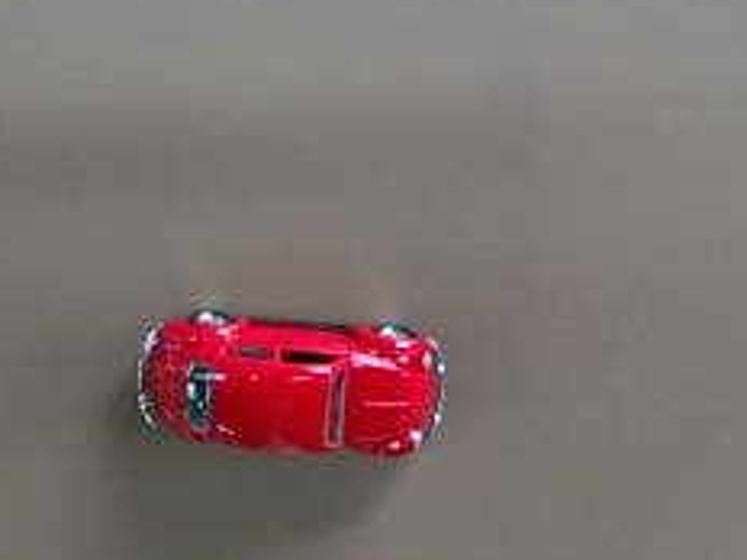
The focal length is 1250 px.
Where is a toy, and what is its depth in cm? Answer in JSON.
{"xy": [259, 384], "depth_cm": 44.2}
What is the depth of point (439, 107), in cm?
45.6
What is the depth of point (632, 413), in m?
0.47
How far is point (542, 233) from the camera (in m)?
0.46
